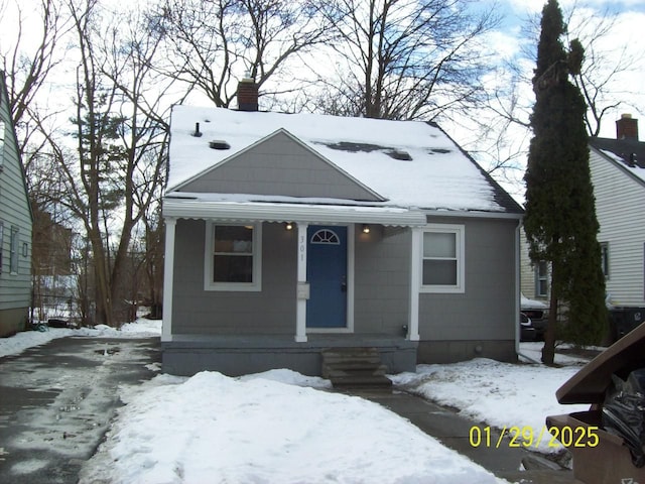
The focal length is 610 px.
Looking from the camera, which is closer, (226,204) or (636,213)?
(226,204)

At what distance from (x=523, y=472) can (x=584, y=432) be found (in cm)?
91

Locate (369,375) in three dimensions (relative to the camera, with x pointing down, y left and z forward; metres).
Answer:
(2.17, -0.76, 9.84)

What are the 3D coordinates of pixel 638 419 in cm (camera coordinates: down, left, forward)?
(71, -126, 241)

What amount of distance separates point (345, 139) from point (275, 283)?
458 centimetres

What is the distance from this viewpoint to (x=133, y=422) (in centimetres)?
643

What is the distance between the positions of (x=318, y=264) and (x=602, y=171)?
12465 millimetres

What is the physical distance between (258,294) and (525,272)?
16.0m

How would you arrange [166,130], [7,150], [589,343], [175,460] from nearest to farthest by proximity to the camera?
[175,460], [589,343], [7,150], [166,130]

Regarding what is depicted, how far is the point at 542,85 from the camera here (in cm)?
1200

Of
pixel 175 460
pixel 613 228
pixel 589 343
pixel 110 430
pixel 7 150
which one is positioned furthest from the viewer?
pixel 613 228

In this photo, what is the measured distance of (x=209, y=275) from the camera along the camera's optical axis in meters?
11.2

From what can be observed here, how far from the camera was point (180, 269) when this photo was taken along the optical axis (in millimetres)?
11094

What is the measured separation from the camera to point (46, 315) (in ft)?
76.8

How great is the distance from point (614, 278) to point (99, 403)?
1647cm

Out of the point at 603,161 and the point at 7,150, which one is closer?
the point at 7,150

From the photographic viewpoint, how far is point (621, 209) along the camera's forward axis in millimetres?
18844

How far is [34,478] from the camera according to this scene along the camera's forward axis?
4.94 metres

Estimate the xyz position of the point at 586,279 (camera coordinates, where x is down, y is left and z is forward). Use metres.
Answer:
(0.72, -5.02, 11.53)

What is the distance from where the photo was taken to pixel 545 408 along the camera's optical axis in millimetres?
7242

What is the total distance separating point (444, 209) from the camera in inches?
476

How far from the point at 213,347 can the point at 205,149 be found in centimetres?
459
